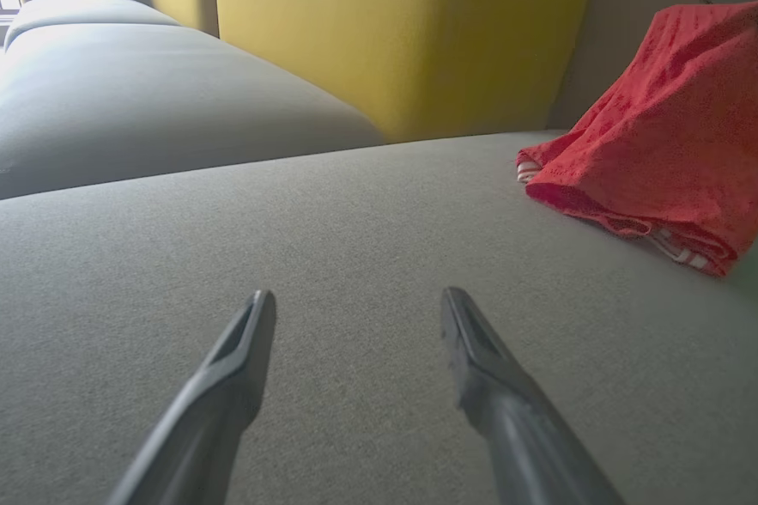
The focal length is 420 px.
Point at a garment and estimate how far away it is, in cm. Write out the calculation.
Location: (670, 167)
Opposite edges: (642, 236), (739, 4)
Apparent span = √((739 − 642)² + (236 − 4)²) = 251 px
Real span ≈ 18.6 cm
Distance from the camera = focal length × real span ÷ apparent span = 420 × 18.6 ÷ 251 = 31.1 cm
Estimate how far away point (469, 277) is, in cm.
24.7
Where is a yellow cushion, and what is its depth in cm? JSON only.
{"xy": [426, 25], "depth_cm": 60.6}
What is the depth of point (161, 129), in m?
0.525
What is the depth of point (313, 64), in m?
0.877
